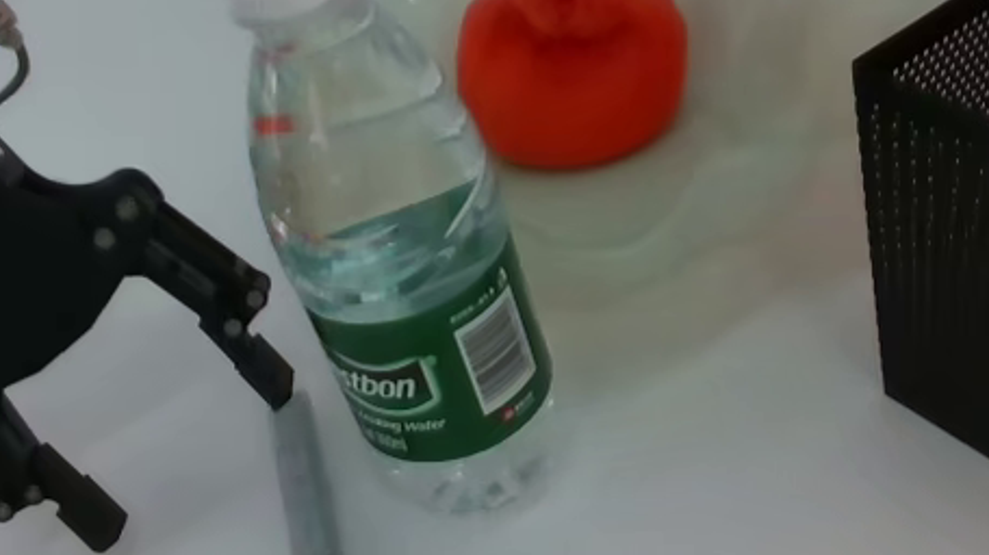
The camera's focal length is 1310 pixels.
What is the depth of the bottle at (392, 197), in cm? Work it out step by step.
True size ≈ 5.5 cm
Edge pixels: (275, 244), (487, 160)
Size in the image = √((487 - 275)² + (244 - 160)²) = 228 px
Depth = focal length × true size / size in the image = 1310 × 5.5 / 228 = 31.6 cm
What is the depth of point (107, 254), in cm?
31.9
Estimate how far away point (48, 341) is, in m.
0.321
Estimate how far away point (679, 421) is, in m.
0.369
